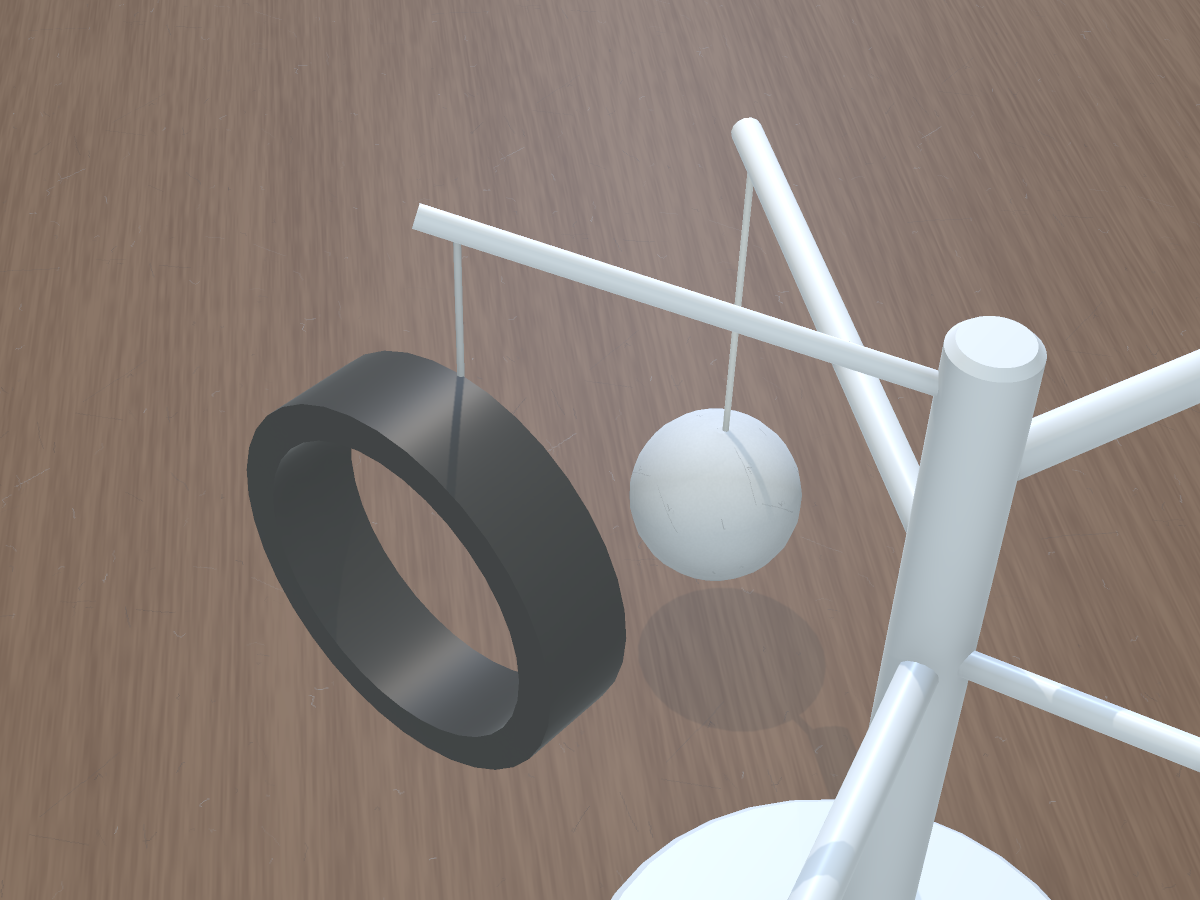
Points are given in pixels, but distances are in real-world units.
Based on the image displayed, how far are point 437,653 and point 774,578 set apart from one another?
0.259 meters

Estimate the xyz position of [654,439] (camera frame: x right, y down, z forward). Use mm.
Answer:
(18, -3, 619)

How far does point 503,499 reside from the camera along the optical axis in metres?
0.379

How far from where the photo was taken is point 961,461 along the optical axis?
383 mm

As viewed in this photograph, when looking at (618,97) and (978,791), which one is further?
(618,97)

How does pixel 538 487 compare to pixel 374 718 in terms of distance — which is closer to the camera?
pixel 538 487

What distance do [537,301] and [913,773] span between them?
393 millimetres

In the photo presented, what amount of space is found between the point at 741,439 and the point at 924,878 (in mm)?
147

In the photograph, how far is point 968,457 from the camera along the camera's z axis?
382 mm

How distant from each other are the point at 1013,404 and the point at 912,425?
0.382 metres

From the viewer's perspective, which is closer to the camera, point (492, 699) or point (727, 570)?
point (492, 699)

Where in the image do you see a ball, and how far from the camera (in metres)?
(715,495), 0.598 metres

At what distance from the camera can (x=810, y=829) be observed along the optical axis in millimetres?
590

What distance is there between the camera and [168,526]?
0.699m

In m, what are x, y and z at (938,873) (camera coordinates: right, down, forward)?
(0.103, 0.129, 0.579)

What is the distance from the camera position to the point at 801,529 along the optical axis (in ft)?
2.320

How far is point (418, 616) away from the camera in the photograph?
0.455 meters

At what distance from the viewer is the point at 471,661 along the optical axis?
1.472 ft
